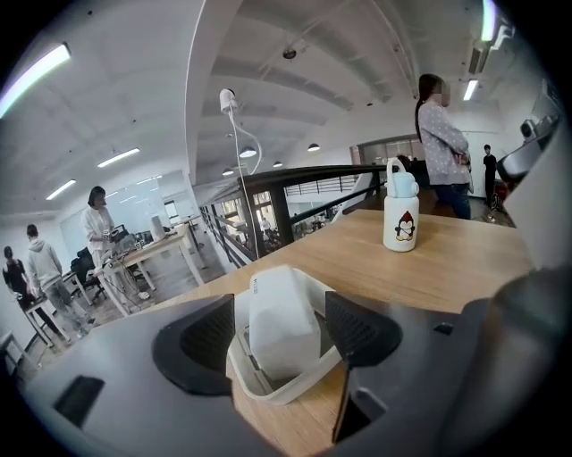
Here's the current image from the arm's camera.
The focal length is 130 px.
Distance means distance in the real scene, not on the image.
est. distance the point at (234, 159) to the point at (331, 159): 4.59 m
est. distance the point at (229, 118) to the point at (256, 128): 1.23 m
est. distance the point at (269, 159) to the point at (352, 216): 7.29 m
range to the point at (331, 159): 5.54 m
